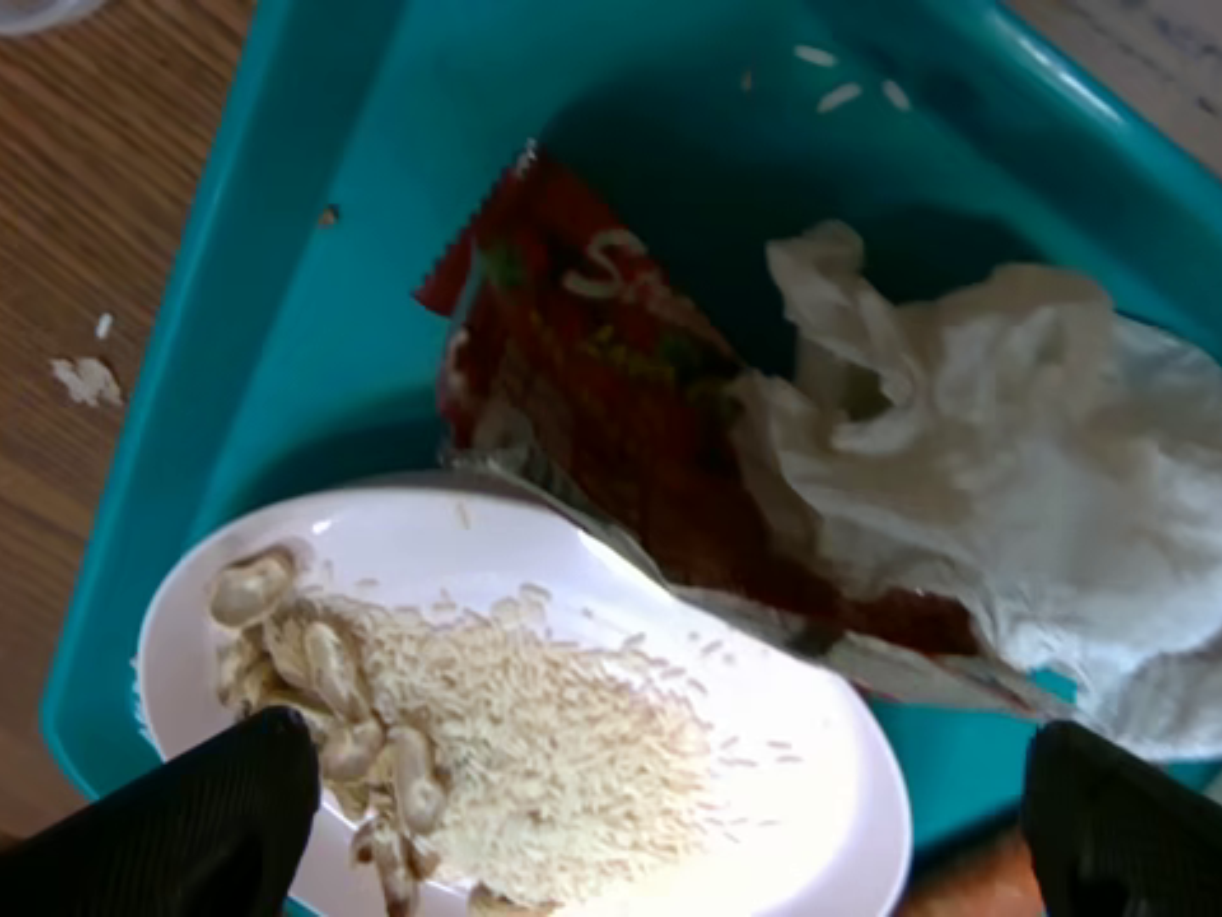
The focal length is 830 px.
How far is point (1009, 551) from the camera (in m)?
0.110
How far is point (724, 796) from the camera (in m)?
0.210
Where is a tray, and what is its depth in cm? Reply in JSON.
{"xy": [390, 100], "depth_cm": 13.8}
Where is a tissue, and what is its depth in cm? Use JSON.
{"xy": [1011, 457], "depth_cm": 10.4}
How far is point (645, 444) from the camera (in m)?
0.131
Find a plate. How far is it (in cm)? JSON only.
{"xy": [428, 538], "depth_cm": 17.9}
